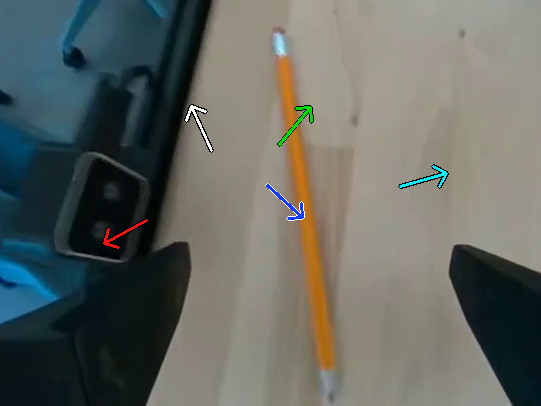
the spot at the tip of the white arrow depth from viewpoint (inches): 8.5
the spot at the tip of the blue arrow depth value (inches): 7.1
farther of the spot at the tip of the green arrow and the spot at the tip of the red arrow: spot at the tip of the green arrow
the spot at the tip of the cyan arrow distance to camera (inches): 6.9
